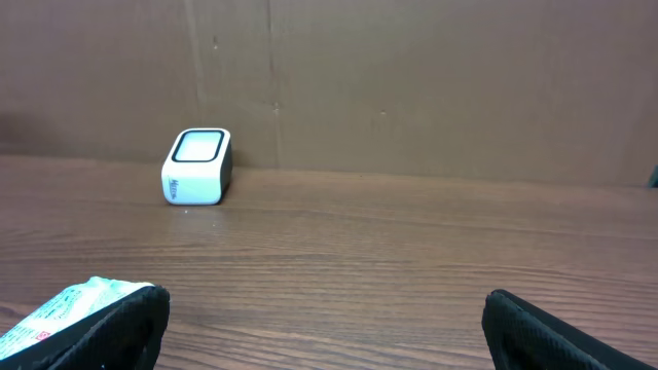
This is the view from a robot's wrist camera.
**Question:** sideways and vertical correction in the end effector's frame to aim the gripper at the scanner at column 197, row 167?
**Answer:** 19.4 centimetres left and 11.2 centimetres down.

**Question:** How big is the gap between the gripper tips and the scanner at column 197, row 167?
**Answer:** 44.7 centimetres.

